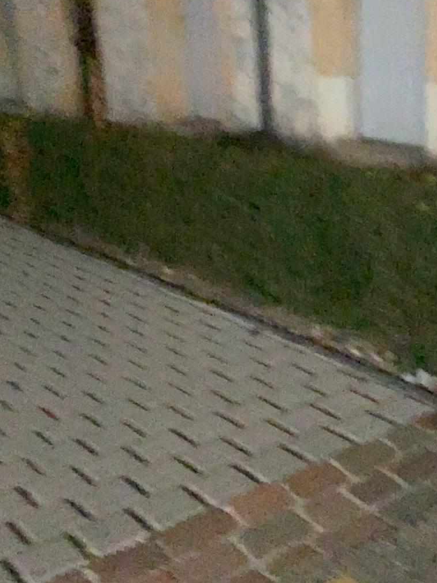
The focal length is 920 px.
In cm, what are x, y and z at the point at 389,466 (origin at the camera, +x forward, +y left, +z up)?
(303, -57, -58)

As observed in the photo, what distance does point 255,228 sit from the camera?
4.36m

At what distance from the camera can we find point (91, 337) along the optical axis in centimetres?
438

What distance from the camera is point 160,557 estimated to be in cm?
266

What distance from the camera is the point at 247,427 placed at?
3390mm

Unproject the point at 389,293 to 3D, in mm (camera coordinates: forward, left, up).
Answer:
(3652, -690, -8)

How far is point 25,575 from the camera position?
265 cm

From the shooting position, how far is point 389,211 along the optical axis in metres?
3.61

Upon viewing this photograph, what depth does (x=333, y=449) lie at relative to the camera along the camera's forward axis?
3.19 metres

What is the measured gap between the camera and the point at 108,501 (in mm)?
2975

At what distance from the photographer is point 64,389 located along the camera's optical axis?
3905mm
